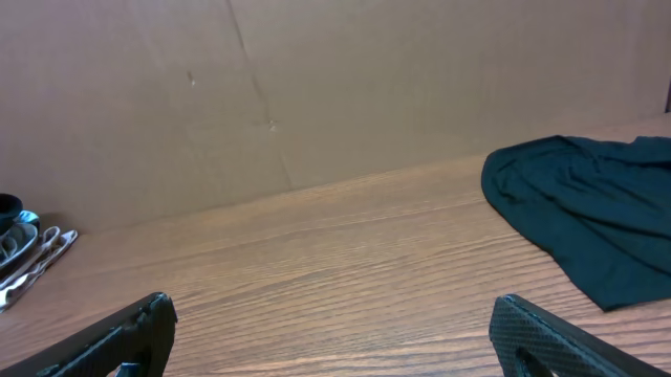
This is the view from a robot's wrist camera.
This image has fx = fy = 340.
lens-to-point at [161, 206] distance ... 67.1 cm
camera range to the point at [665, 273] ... 29.4 cm
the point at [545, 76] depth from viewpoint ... 55.3 cm
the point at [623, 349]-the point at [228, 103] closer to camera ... the point at [623, 349]
